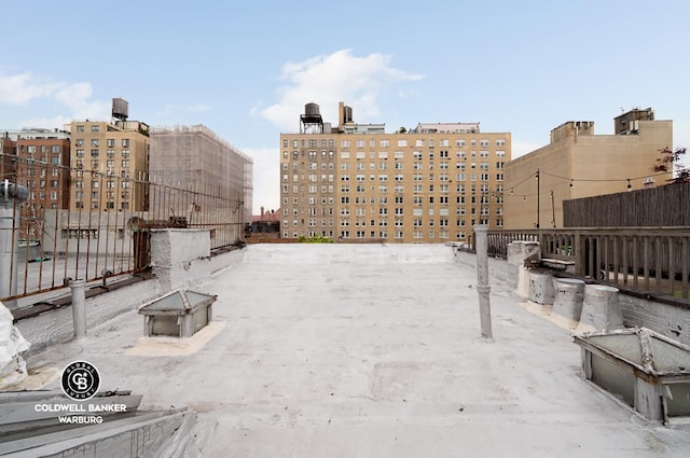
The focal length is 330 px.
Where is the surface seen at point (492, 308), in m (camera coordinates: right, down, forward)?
(3.37, 1.83, 7.54)

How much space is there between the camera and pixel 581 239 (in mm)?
7363

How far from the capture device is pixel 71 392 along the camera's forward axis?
311 cm

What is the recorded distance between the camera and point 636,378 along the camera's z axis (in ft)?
10.8

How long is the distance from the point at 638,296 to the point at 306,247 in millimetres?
13622

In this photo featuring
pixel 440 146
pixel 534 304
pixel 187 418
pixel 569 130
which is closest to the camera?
pixel 187 418

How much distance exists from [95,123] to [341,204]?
55545 mm

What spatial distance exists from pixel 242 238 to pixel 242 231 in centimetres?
191

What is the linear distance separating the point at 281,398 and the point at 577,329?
5.45m

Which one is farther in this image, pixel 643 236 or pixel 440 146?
pixel 440 146

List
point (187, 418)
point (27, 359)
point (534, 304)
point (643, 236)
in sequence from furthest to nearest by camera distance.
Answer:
point (534, 304)
point (643, 236)
point (27, 359)
point (187, 418)

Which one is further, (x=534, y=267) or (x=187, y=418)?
(x=534, y=267)

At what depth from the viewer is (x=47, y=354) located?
193 inches

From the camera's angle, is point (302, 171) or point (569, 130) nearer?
point (569, 130)

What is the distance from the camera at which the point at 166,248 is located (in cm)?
855

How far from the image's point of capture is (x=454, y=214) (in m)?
77.2

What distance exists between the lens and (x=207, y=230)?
435 inches

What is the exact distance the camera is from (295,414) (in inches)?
130

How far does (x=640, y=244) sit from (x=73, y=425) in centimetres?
1299

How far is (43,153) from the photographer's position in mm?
77938

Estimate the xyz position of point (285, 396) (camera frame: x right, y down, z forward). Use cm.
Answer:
(-67, 186, 366)

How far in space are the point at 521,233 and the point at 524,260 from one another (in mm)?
1482

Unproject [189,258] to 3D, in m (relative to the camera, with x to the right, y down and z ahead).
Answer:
(-4.55, 0.85, 9.60)
